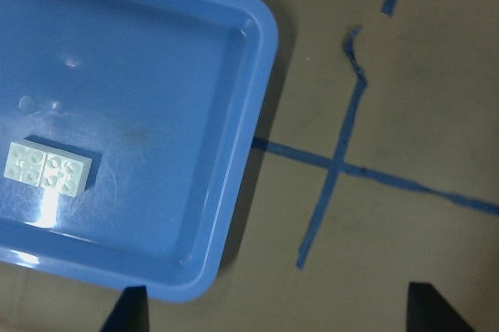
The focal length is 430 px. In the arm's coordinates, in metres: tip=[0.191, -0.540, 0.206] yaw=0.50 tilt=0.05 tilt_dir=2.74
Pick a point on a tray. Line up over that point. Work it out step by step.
Tray: at (128, 66)
Spot straight below the gripper: (265, 186)
Offset right in the picture ≈ -0.116 m
Offset up in the picture ≈ 0.109 m
Picture right, in the arm's axes = (cos(yaw), sin(yaw)) = (cos(0.50), sin(0.50)) = (0.878, 0.479)
Picture up, in the arm's axes = (-sin(yaw), cos(yaw)) = (-0.479, 0.878)
Move = offset right × picture right + offset up × picture up = -0.116 × (0.878, 0.479) + 0.109 × (-0.479, 0.878) = (-0.154, 0.040) m
Goal = tip + move = (0.191, -0.540) + (-0.154, 0.040) = (0.037, -0.500) m
Distance to move = √((-0.154)² + 0.040²) = 0.159 m
Lined up already (within 0.02 m)? 0.159 ≥ 0.02, so no
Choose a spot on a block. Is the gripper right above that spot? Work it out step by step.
Block: at (37, 165)
Spot straight below the gripper: (265, 186)
Offset right in the picture ≈ -0.196 m
Offset up in the picture ≈ 0.026 m
Picture right, in the arm's axes = (cos(yaw), sin(yaw)) = (cos(0.50), sin(0.50)) = (0.878, 0.479)
Picture up, in the arm's axes = (-sin(yaw), cos(yaw)) = (-0.479, 0.878)
Move = offset right × picture right + offset up × picture up = -0.196 × (0.878, 0.479) + 0.026 × (-0.479, 0.878) = (-0.185, -0.071) m
Goal = tip + move = (0.191, -0.540) + (-0.185, -0.071) = (0.006, -0.611) m
Distance to move = √((-0.185)² + (-0.071)²) = 0.198 m
Lined up (within 0.02 m)? 0.198 ≥ 0.02, so no
